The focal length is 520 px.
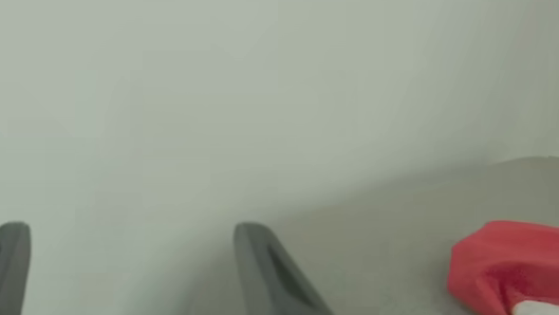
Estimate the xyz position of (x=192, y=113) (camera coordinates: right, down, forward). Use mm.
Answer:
(-104, -54, 632)

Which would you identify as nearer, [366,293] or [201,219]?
[366,293]

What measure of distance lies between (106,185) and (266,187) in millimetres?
296

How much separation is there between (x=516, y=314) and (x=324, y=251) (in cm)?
18.4

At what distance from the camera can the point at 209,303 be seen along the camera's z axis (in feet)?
2.038

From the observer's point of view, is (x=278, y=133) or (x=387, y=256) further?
(x=278, y=133)

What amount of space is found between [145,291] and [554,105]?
1316mm

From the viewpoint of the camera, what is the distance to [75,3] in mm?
457

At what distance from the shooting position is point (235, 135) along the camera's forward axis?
2.326 ft

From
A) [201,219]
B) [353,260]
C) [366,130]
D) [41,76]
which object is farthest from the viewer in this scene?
[366,130]

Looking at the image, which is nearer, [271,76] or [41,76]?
[41,76]

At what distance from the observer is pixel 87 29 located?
47.8 cm

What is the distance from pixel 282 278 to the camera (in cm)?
10.4

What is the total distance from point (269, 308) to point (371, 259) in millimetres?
520

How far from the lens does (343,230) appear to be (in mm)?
651

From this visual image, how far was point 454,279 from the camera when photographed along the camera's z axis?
0.546 m

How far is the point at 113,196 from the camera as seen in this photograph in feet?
1.946

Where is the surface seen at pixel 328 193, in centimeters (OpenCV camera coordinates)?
(8.1, 6.4, 95.6)

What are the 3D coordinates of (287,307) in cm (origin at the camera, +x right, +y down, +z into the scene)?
(0.1, 2.8, 9.8)

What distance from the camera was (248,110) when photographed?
0.705 metres

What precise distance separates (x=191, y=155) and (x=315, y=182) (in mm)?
303

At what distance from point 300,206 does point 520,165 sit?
398 millimetres

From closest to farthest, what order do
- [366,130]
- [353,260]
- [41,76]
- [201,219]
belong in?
[41,76]
[353,260]
[201,219]
[366,130]
